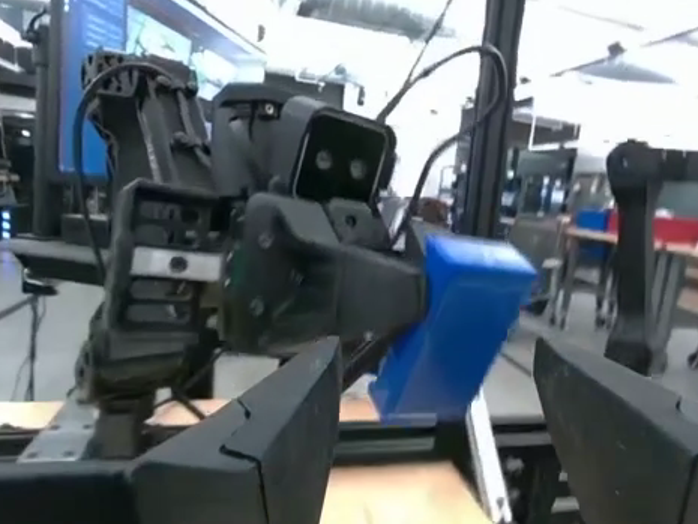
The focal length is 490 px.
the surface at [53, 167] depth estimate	0.858 m
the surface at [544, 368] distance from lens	0.097 m
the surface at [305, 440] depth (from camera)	0.077 m
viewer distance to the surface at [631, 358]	0.597 m
